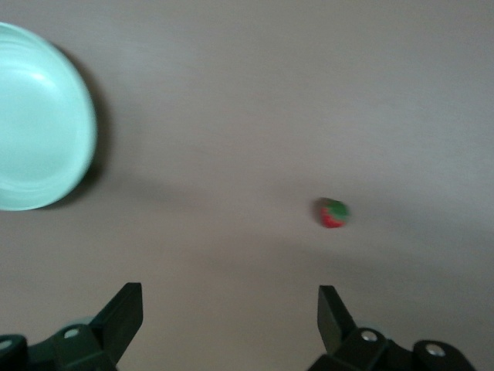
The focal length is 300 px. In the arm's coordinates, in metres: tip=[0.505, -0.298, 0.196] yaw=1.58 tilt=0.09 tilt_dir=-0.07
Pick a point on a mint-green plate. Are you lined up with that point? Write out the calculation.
Mint-green plate: at (47, 111)
Where the gripper would land: (242, 210)
Offset right in the image ≈ -0.219 m
Offset up in the image ≈ 0.121 m
Image right, in the arm's axes = (cos(yaw), sin(yaw)) = (cos(1.58), sin(1.58)) = (-0.009, 1.000)
Image up, in the arm's axes = (-sin(yaw), cos(yaw)) = (-1.000, -0.009)
Move = offset right · image right + offset up · image up = -0.219 · (-0.009, 1.000) + 0.121 · (-1.000, -0.009) = (-0.119, -0.220) m
New position = tip + move = (0.505, -0.298) + (-0.119, -0.220) = (0.386, -0.518) m
Length of the move = √((-0.119)² + (-0.220)²) = 0.250 m
Lined up (within 0.02 m)? 0.250 ≥ 0.02, so no
